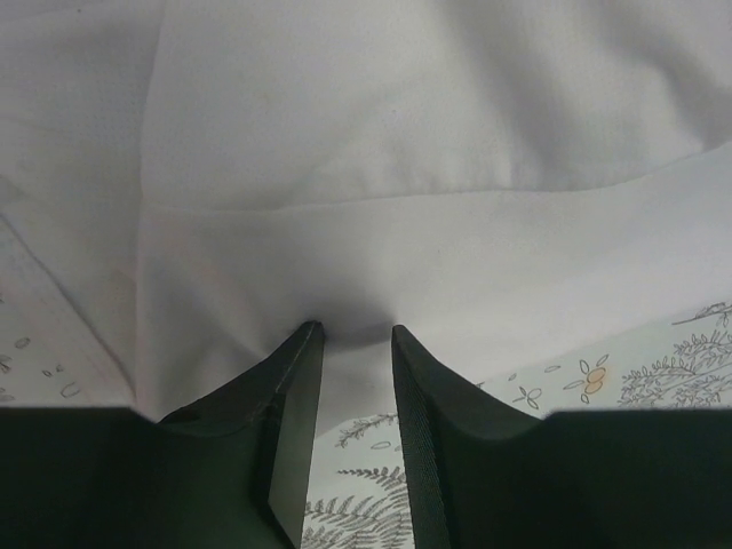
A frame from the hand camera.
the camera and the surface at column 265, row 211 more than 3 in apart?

yes

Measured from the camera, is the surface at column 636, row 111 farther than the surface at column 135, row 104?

yes

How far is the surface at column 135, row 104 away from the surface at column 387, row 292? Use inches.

4 in

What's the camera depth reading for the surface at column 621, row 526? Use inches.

1 in

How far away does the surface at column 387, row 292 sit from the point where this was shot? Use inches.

6 in

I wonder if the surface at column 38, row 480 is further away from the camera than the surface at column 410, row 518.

no

